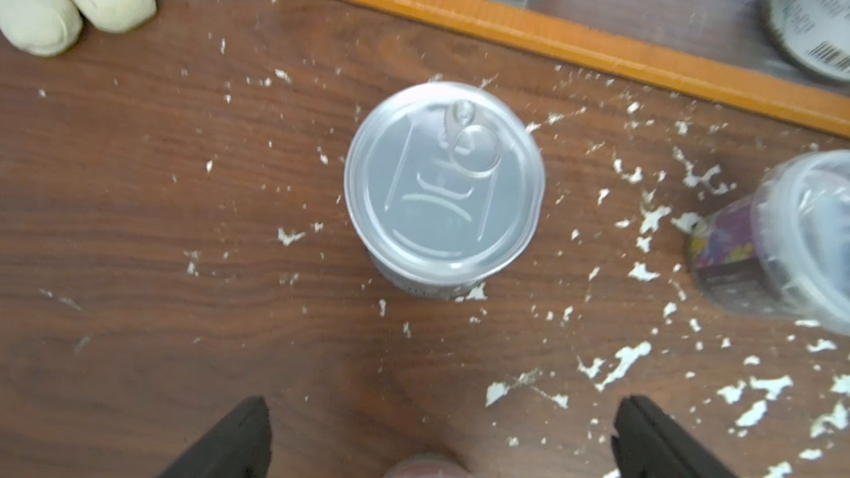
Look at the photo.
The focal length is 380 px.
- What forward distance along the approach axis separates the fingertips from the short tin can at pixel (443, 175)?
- around 7.2 cm
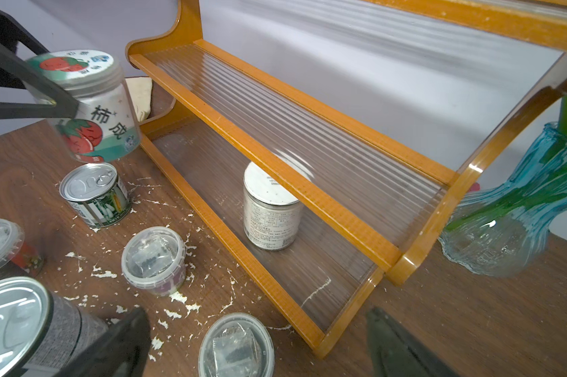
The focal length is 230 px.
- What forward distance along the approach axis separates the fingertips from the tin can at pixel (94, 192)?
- around 22.6 cm
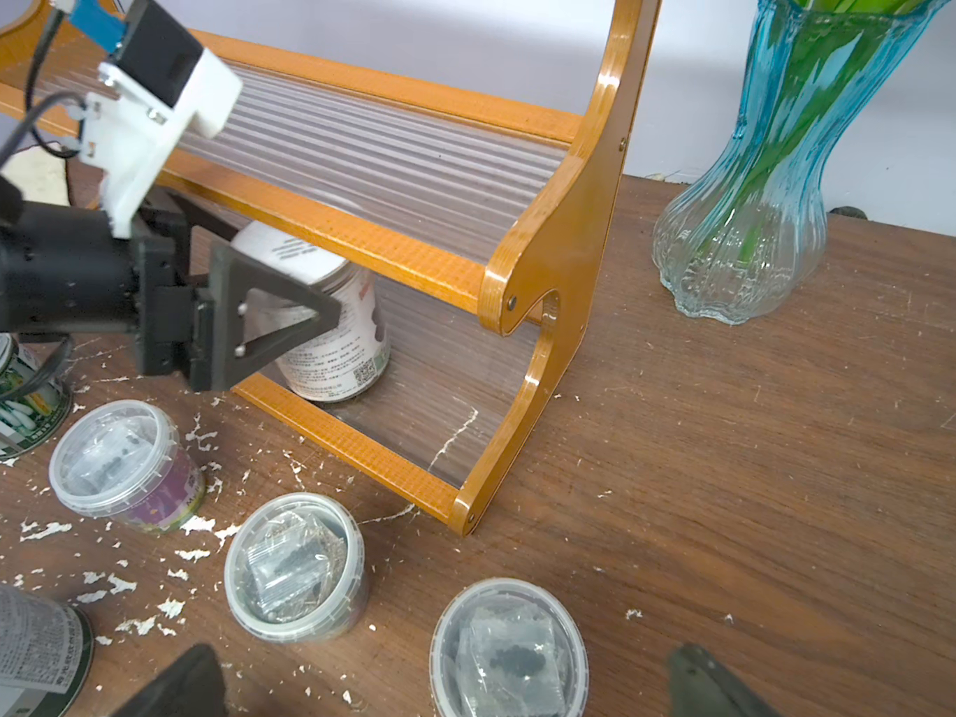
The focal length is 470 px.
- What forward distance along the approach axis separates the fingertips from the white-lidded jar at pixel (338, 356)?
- around 23.9 cm
